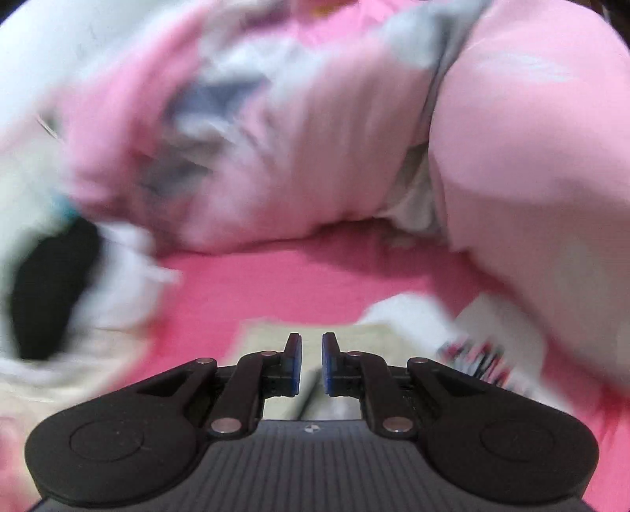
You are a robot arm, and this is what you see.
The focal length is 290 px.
How far back from the lens is the spot at pixel (517, 146)? I need it in inches. No need to be exact.
Answer:
Approx. 5 inches.
Can you tell me whether the spot at pixel (303, 206) or the spot at pixel (195, 243) is closer to the camera?
Answer:
The spot at pixel (303, 206).
How much is the distance from the spot at pixel (128, 180) to the spot at pixel (181, 279)? I need it in inches. No need to be exact.
Answer:
Approx. 7 inches.
The spot at pixel (303, 206) from the spot at pixel (517, 146), distance? I need it in inches. No need to be exact.
Answer:
Approx. 9 inches.
Camera-wise, the spot at pixel (181, 279) or the spot at pixel (232, 308), which is closer?
Answer:
The spot at pixel (232, 308).
Which one is deeper in the image, the spot at pixel (266, 333) or the spot at pixel (128, 180)?
Answer:
The spot at pixel (128, 180).
Measure the straight-line distance from the spot at pixel (195, 243) to the spot at pixel (266, 333). I need it in inches. No need to be exact.
Answer:
Approx. 9 inches.
